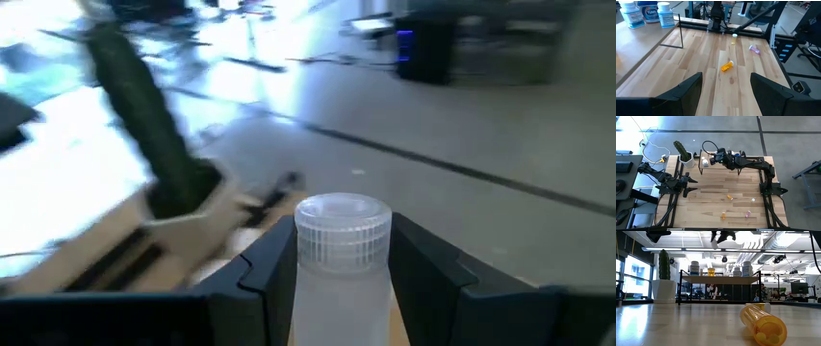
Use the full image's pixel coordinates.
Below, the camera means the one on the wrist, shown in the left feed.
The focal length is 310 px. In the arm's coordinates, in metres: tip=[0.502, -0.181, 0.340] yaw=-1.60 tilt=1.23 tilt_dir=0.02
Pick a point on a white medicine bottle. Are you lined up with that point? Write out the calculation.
White medicine bottle: pixel (341, 274)
Where the gripper would land, going straight down: (344, 226)
Error right in the image ≈ -0.002 m
Error up in the image ≈ -0.020 m
Image right, in the arm's axes = (cos(yaw), sin(yaw)) = (cos(-1.60), sin(-1.60)) = (-0.029, -1.000)
Image up, in the arm's axes = (-sin(yaw), cos(yaw)) = (1.000, -0.029)
Move = error right × image right + error up × image up = -0.002 × (-0.029, -1.000) + (-0.020) × (1.000, -0.029) = (-0.020, 0.003) m
Goal = tip + move = (0.502, -0.181) + (-0.020, 0.003) = (0.482, -0.178) m
Length of the move = √((-0.020)² + 0.003²) = 0.02022 m
Lined up (within 0.02 m)? 0.02022 ≥ 0.02, so no
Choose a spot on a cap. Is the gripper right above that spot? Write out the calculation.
Cap: pixel (341, 236)
Where the gripper would land, going straight down: (344, 226)
Error right in the image ≈ -0.002 m
Error up in the image ≈ -0.015 m
Image right, in the arm's axes = (cos(yaw), sin(yaw)) = (cos(-1.60), sin(-1.60)) = (-0.029, -1.000)
Image up, in the arm's axes = (-sin(yaw), cos(yaw)) = (1.000, -0.029)
Move = error right × image right + error up × image up = -0.002 × (-0.029, -1.000) + (-0.015) × (1.000, -0.029) = (-0.015, 0.002) m
Goal = tip + move = (0.502, -0.181) + (-0.015, 0.002) = (0.487, -0.179) m
Length of the move = √((-0.015)² + 0.002²) = 0.015 m
Lined up (within 0.02 m)? 0.015 < 0.02, so yes
